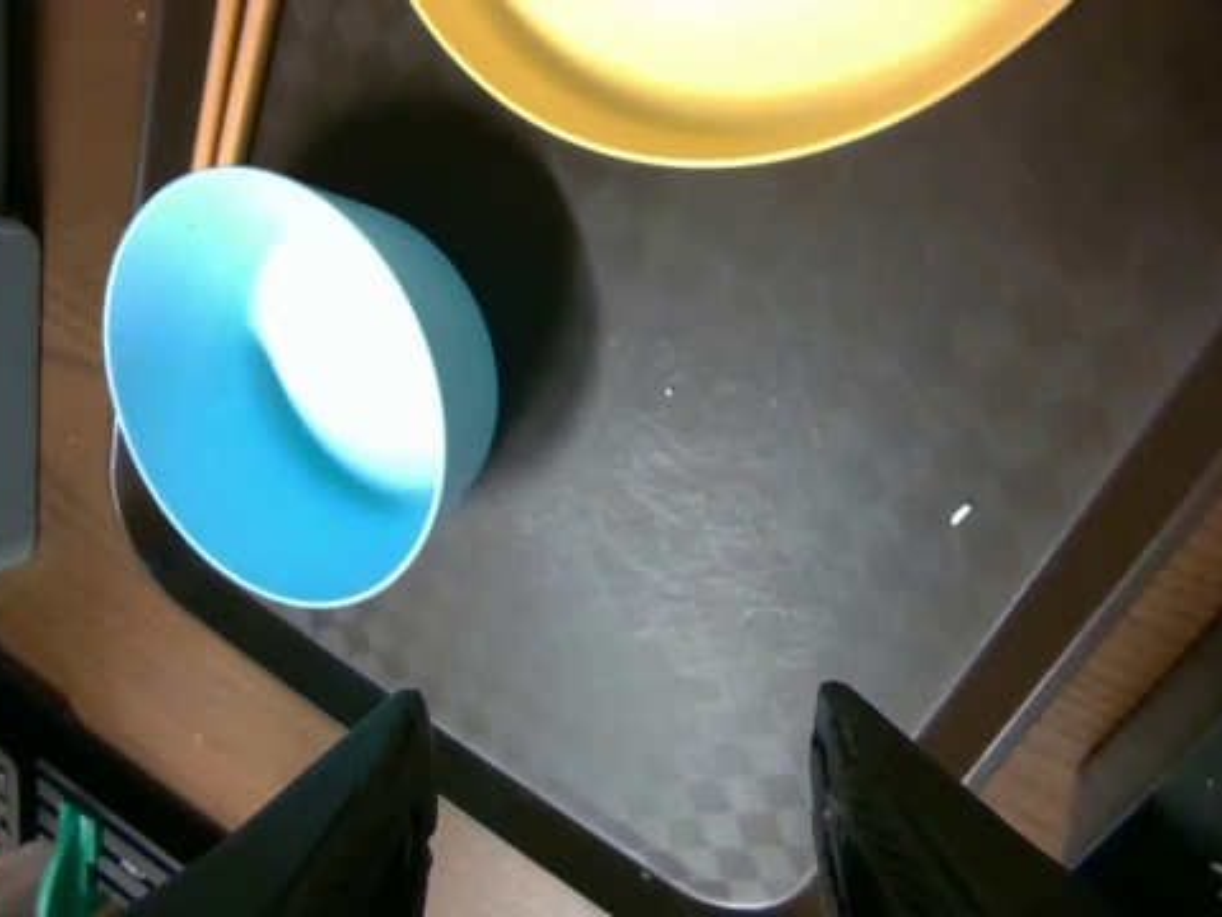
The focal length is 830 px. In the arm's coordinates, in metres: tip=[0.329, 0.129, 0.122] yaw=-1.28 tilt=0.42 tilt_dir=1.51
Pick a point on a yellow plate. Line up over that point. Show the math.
Yellow plate: pixel (668, 80)
Going straight down, the gripper lands at: (808, 457)
Offset right in the image ≈ -0.039 m
Offset up in the image ≈ 0.090 m
Image right, in the arm's axes = (cos(yaw), sin(yaw)) = (cos(-1.28), sin(-1.28)) = (0.287, -0.958)
Image up, in the arm's axes = (-sin(yaw), cos(yaw)) = (0.958, 0.287)
Move = offset right * image right + offset up * image up = -0.039 * (0.287, -0.958) + 0.090 * (0.958, 0.287) = (0.075, 0.063) m
Goal = tip + move = (0.329, 0.129) + (0.075, 0.063) = (0.404, 0.192) m
Length of the move = sqrt(0.075^2 + 0.063^2) = 0.098 m
Lined up already (within 0.02 m)? 0.098 >= 0.02, so no
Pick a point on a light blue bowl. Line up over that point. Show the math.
Light blue bowl: pixel (299, 357)
Going straight down, the gripper lands at: (808, 457)
Offset right in the image ≈ -0.166 m
Offset up in the image ≈ 0.013 m
Image right, in the arm's axes = (cos(yaw), sin(yaw)) = (cos(-1.28), sin(-1.28)) = (0.287, -0.958)
Image up, in the arm's axes = (-sin(yaw), cos(yaw)) = (0.958, 0.287)
Move = offset right * image right + offset up * image up = -0.166 * (0.287, -0.958) + 0.013 * (0.958, 0.287) = (-0.035, 0.163) m
Goal = tip + move = (0.329, 0.129) + (-0.035, 0.163) = (0.294, 0.292) m
Length of the move = sqrt((-0.035)^2 + 0.163^2) = 0.167 m
Lined up already (within 0.02 m)? 0.167 >= 0.02, so no
